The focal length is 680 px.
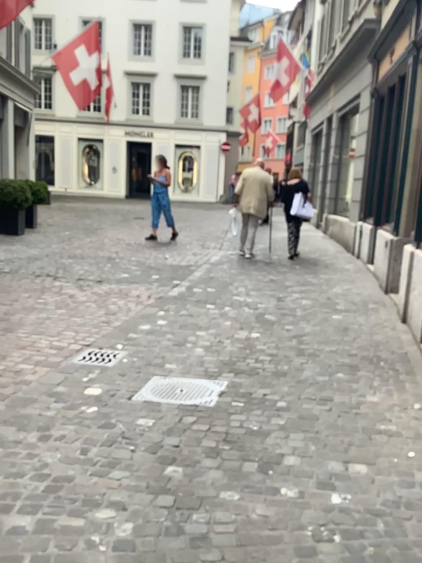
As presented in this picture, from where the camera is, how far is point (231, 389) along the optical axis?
4339mm

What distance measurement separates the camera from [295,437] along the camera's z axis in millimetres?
3564

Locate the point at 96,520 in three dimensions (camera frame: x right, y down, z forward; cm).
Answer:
(-45, 94, 261)

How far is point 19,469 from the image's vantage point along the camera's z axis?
3061 mm

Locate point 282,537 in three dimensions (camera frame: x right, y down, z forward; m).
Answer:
(0.28, 0.98, 2.54)

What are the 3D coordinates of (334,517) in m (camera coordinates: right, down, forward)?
(0.51, 0.97, 2.70)

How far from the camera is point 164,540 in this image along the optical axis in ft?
8.14

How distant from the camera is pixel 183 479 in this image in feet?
9.90

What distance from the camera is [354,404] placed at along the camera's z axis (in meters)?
4.08

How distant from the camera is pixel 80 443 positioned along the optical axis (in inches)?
132

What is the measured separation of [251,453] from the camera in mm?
3334

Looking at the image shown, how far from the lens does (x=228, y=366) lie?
4.84 m
